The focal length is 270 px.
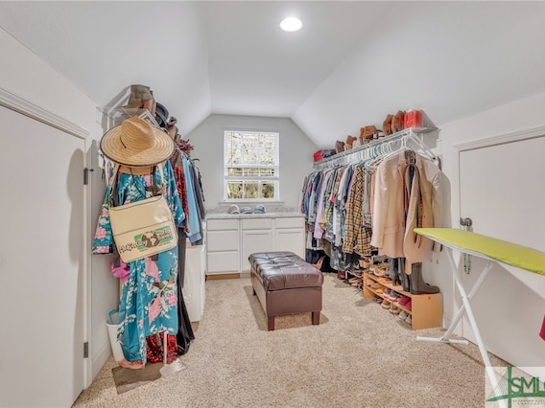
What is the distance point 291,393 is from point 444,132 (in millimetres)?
2351

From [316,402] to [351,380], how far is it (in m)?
0.31

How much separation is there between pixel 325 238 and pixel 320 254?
25.4 inches

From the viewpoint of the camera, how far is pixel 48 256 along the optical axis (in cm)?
134

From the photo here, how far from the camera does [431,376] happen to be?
5.51 ft

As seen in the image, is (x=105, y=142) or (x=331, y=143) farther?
(x=331, y=143)

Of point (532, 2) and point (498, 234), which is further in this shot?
point (498, 234)

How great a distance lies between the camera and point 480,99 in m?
1.92

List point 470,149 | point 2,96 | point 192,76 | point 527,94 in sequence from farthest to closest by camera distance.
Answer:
point 192,76 > point 470,149 > point 527,94 > point 2,96

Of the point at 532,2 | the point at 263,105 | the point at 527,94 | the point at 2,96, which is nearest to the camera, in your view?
the point at 2,96

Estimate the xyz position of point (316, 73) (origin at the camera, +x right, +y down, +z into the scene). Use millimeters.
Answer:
(486, -1447, 2958)

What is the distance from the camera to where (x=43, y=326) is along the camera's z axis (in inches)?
51.3

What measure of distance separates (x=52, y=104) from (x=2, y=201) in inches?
21.7

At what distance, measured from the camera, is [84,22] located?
1.29m

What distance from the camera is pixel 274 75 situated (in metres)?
3.02

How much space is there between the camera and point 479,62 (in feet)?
5.70

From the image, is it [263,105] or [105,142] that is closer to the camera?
[105,142]

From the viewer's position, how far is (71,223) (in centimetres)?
153

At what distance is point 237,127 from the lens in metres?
4.55

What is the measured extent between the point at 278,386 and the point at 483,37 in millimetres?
2454

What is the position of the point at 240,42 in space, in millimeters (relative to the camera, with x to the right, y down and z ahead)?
(-283, -1438, 2392)

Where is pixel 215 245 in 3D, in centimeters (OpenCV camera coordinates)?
(-82, 60, 387)

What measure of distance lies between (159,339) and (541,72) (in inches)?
118
